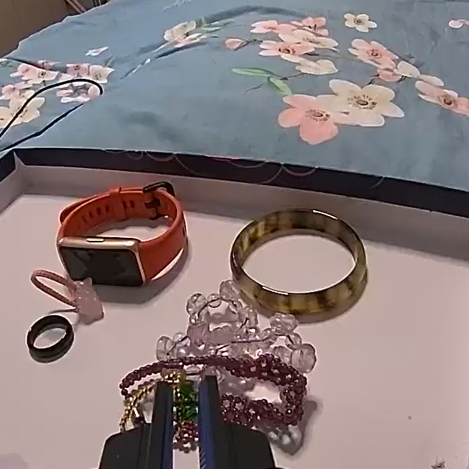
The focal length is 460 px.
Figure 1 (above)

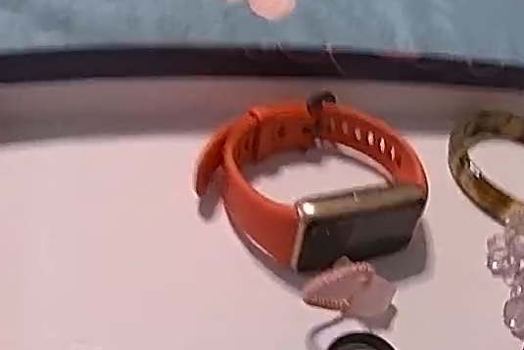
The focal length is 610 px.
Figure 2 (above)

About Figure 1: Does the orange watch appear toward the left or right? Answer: left
